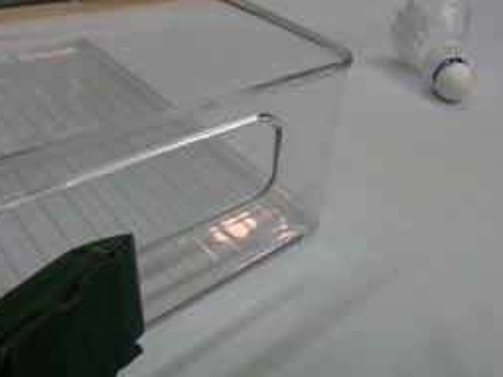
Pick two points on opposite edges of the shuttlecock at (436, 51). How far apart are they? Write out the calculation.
True size ≈ 5.1 cm
Endpoints: (395, 51), (462, 51)
Size in pixels = 462 - 395 = 67 px
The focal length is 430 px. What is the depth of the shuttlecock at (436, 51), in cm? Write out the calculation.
Depth = focal length × true size / size in pixels = 430 × 5.1 / 67 = 32.7 cm
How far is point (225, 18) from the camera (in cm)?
36.1
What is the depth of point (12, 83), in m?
0.246
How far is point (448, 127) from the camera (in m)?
0.275
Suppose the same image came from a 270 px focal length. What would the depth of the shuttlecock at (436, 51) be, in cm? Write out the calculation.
Depth = focal length × true size / size in pixels = 270 × 5.1 / 67 = 20.6 cm
